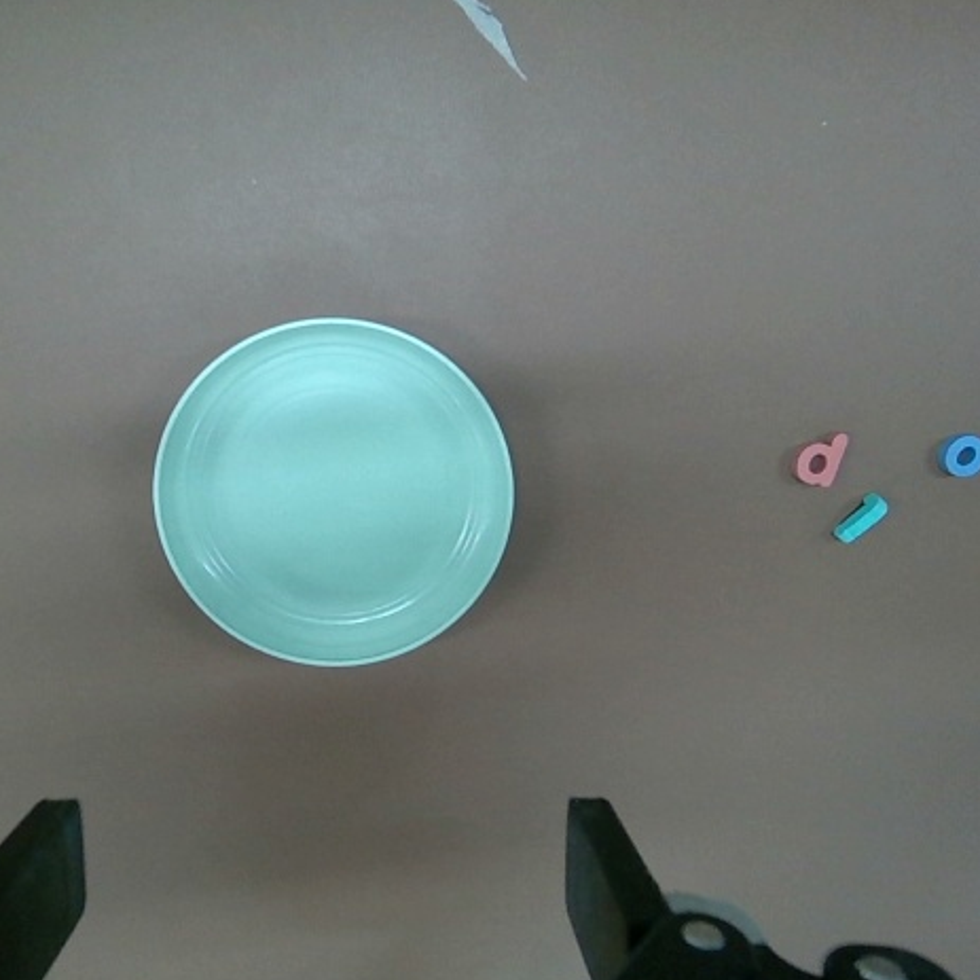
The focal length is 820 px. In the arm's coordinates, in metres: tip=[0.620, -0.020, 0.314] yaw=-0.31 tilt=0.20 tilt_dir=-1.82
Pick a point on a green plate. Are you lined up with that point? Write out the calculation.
Green plate: at (333, 492)
Going straight down, the gripper lands at: (353, 457)
Gap right in the picture ≈ -0.013 m
Gap up in the picture ≈ -0.020 m
Picture right, in the arm's axes = (cos(yaw), sin(yaw)) = (cos(-0.31), sin(-0.31)) = (0.952, -0.305)
Picture up, in the arm's axes = (-sin(yaw), cos(yaw)) = (0.305, 0.952)
Move = gap right * picture right + gap up * picture up = -0.013 * (0.952, -0.305) + (-0.020) * (0.305, 0.952) = (-0.018, -0.015) m
Target = tip + move = (0.620, -0.020) + (-0.018, -0.015) = (0.602, -0.035) m
Length of the move = sqrt((-0.018)^2 + (-0.015)^2) = 0.023 m
Lined up (within 0.02 m)? 0.023 >= 0.02, so no
